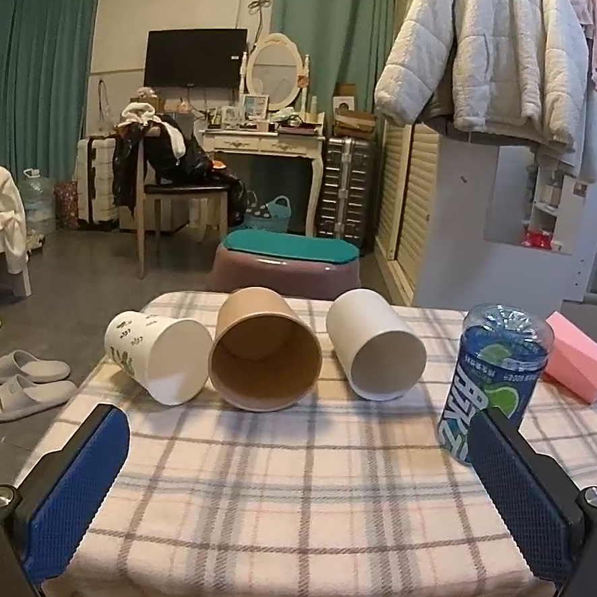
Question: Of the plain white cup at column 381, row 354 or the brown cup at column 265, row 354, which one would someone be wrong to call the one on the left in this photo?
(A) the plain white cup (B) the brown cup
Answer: (A) the plain white cup

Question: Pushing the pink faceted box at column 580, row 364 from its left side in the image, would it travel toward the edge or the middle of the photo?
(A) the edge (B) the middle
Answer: (A) the edge

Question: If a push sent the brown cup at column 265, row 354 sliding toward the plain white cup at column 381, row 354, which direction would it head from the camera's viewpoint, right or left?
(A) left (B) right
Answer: (B) right

